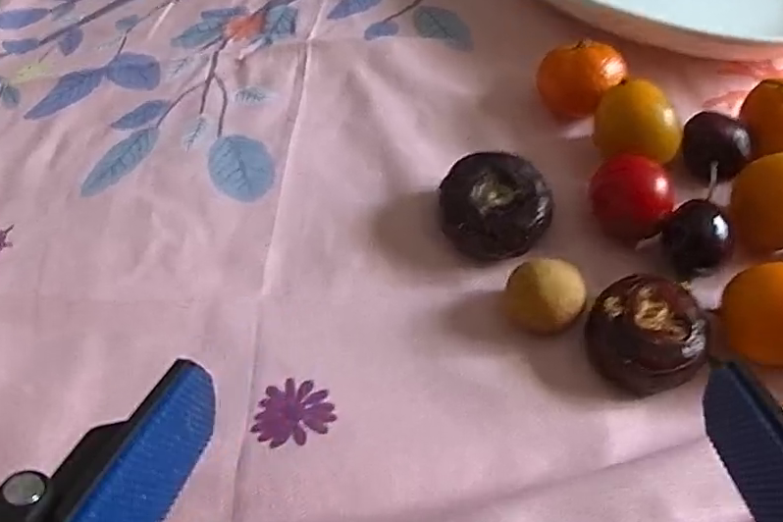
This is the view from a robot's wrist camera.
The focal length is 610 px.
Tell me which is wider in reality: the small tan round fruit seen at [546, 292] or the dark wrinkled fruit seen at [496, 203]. The dark wrinkled fruit.
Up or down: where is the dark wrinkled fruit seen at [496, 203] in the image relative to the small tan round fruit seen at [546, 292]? Up.
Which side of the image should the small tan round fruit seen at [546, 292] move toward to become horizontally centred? Left.
